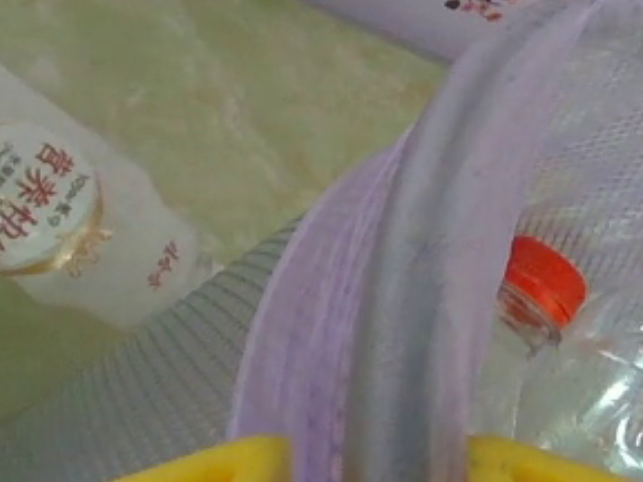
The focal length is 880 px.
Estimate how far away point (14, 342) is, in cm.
35.4
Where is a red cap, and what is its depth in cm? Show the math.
Pixel: (543, 275)
Opposite edges: (524, 300), (563, 257)
Apparent size = √((563 − 524)² + (300 − 257)²) = 58 px
Physical size ≈ 1.8 cm
Distance = focal length × physical size ÷ apparent size = 880 × 1.8 ÷ 58 = 27.3 cm
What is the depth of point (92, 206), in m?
0.328
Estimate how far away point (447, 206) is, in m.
0.110
